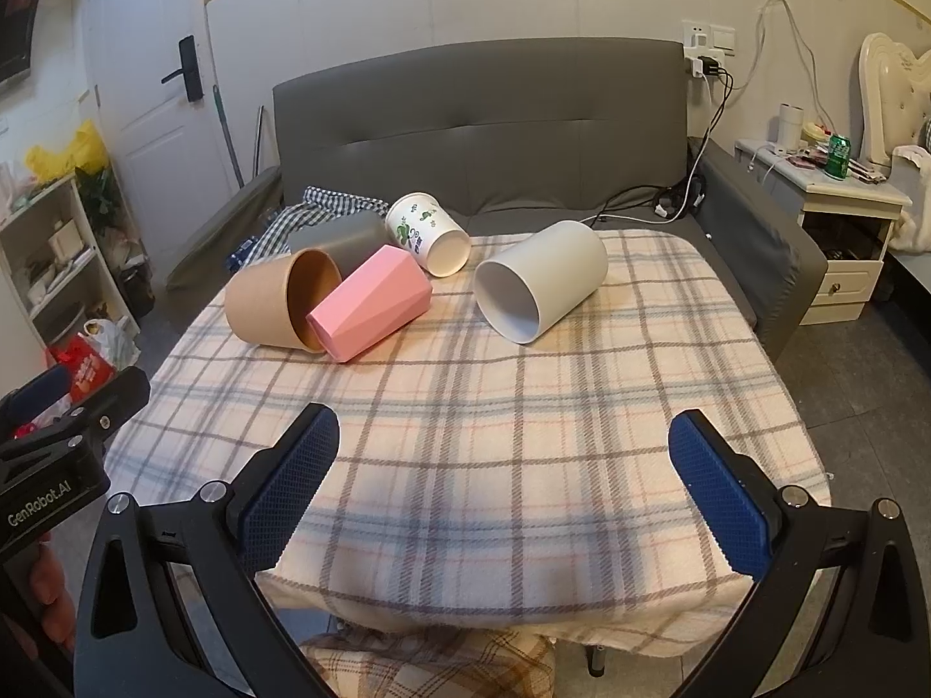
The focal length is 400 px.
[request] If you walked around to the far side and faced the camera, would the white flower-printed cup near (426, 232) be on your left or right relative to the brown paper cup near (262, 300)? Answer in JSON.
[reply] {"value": "left"}
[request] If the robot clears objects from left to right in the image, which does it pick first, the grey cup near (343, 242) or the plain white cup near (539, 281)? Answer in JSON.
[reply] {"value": "the grey cup"}
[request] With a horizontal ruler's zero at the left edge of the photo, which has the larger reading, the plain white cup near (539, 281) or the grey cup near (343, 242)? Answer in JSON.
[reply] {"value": "the plain white cup"}
